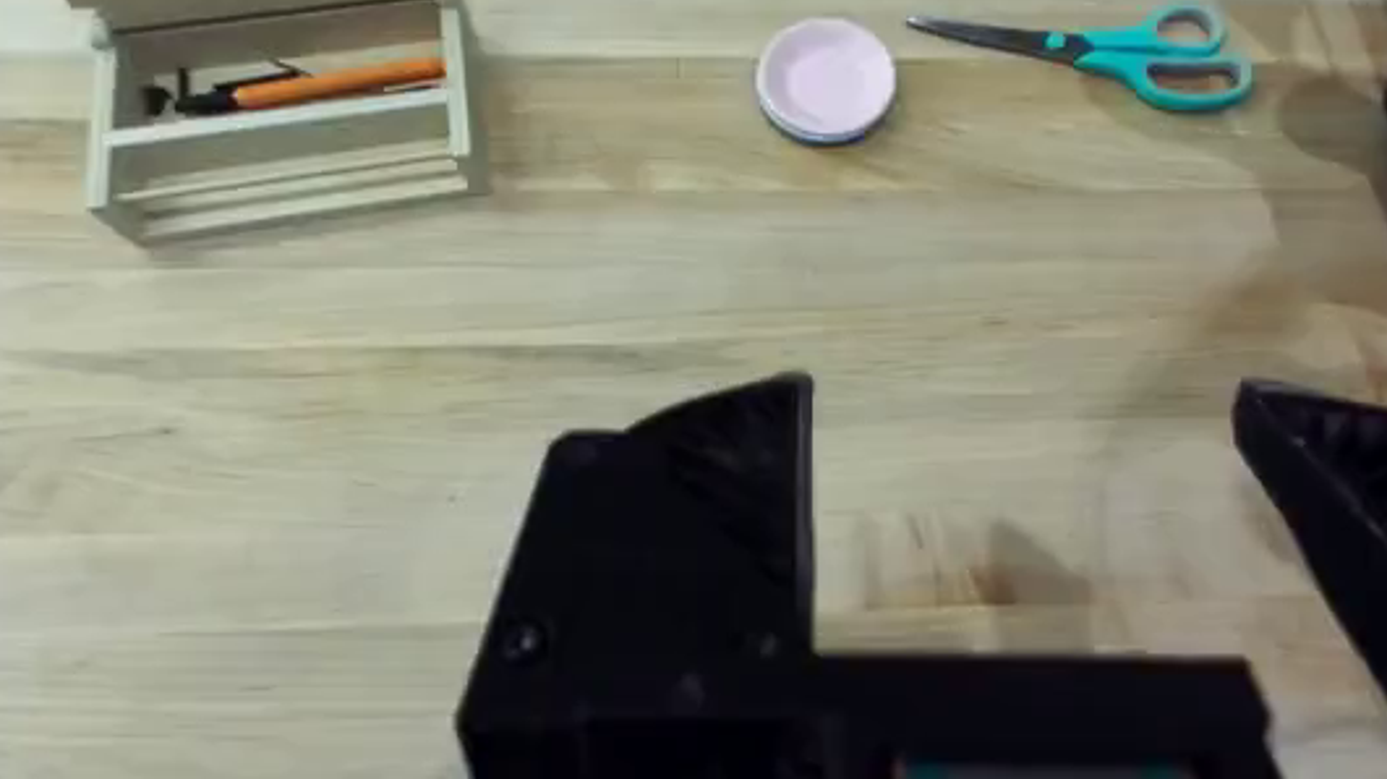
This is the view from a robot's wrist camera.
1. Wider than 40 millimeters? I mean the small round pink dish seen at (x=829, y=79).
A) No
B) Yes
B)
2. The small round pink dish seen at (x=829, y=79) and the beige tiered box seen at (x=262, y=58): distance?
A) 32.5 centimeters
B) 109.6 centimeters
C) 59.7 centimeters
A)
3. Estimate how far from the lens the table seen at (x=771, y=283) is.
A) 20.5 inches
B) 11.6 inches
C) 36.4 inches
A)
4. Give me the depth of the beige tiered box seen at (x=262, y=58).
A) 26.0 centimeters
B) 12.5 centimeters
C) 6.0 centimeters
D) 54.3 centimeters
D)
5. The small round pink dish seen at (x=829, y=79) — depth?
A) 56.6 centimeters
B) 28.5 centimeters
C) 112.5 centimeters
A)
